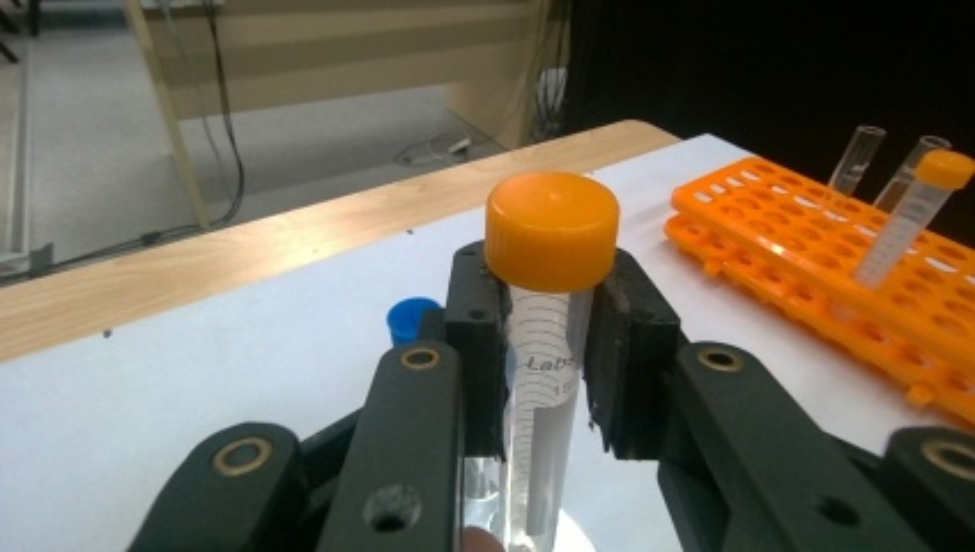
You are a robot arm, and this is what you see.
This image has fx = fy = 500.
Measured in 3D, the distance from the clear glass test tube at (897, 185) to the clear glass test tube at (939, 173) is 9.1cm.
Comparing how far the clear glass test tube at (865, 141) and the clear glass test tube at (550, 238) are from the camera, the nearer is the clear glass test tube at (550, 238).
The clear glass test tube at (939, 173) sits 24.4cm from the camera.
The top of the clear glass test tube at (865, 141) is 11.4cm above the table.
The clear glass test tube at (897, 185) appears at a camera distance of 32.3cm.
